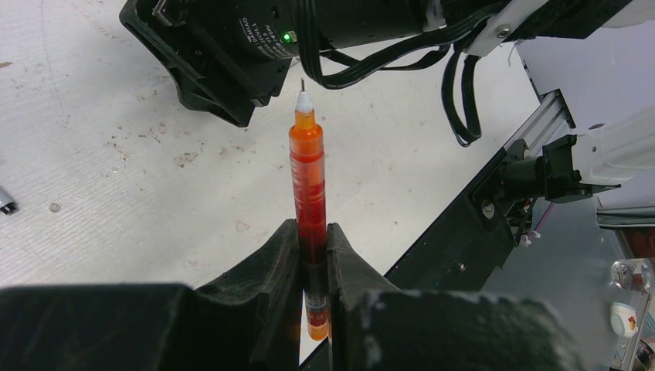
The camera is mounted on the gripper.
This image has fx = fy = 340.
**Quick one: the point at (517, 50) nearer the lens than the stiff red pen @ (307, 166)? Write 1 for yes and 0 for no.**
0

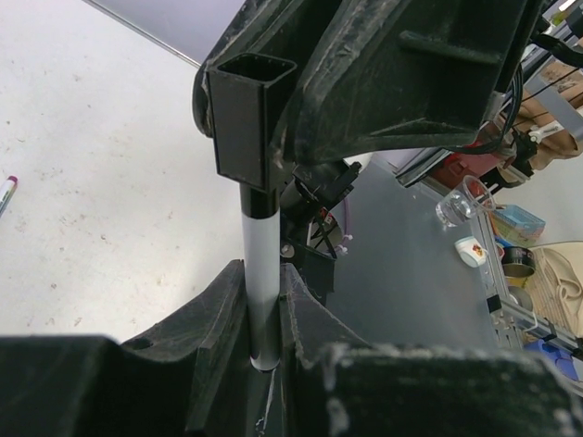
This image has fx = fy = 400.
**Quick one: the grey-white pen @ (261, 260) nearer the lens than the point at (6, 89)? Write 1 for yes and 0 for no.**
1

